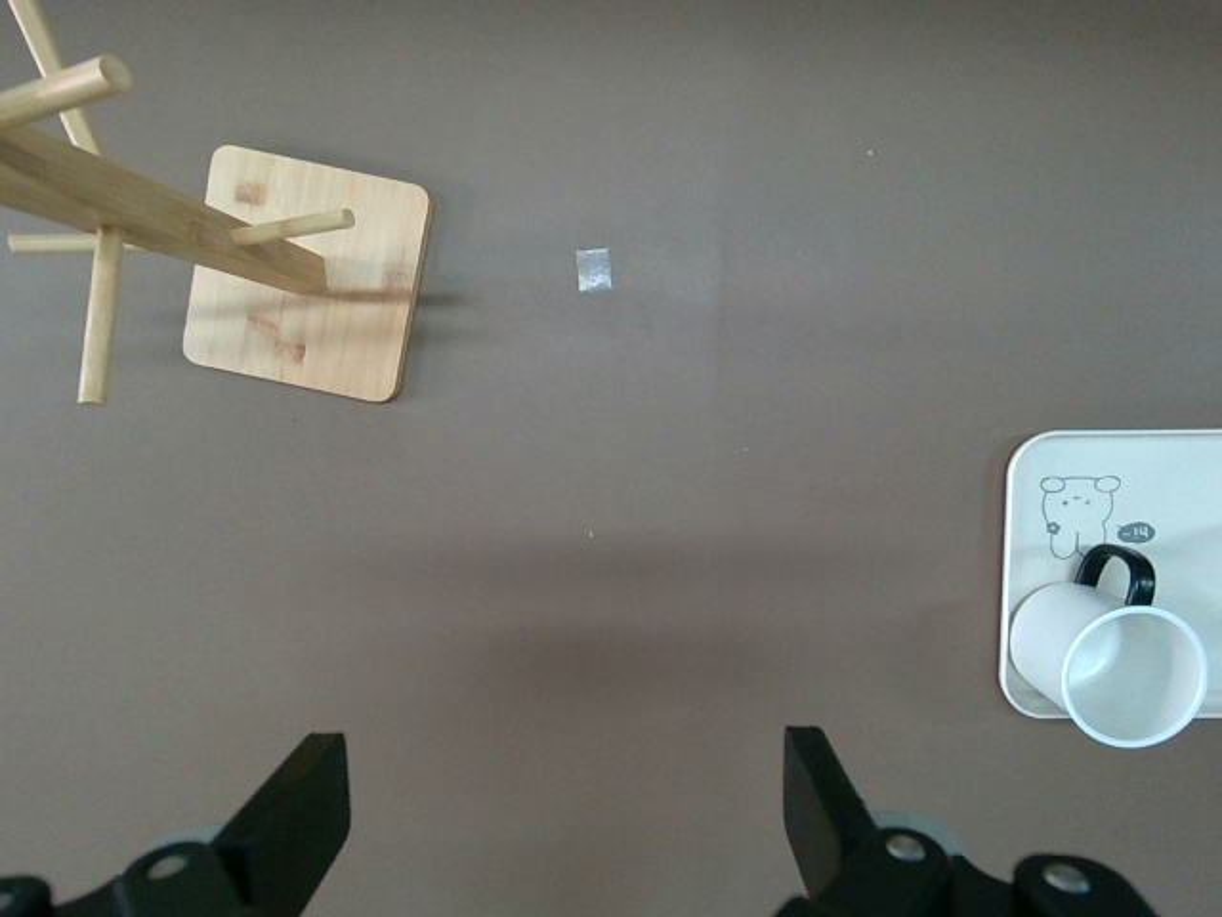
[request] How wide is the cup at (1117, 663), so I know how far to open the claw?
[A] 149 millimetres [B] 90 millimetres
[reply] B
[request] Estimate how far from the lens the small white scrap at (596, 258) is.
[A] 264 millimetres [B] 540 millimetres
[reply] B
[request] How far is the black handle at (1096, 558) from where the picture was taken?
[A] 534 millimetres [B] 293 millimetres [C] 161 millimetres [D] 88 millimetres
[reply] A
